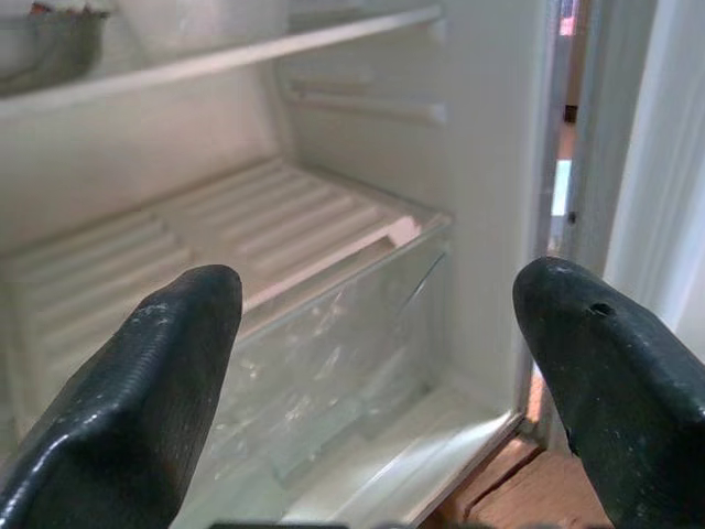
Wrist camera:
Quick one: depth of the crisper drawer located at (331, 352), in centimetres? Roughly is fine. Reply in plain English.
The crisper drawer located at (331, 352) has a depth from the camera of 36 cm.
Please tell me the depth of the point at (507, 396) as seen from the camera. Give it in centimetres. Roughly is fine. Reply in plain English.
The range from the camera to the point at (507, 396) is 45 cm.
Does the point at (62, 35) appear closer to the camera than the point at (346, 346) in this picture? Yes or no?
yes
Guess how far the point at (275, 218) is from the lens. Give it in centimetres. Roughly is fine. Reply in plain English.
In camera coordinates, the point at (275, 218) has a depth of 37 cm.
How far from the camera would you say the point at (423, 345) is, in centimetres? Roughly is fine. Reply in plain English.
The picture puts the point at (423, 345) at a depth of 44 cm.
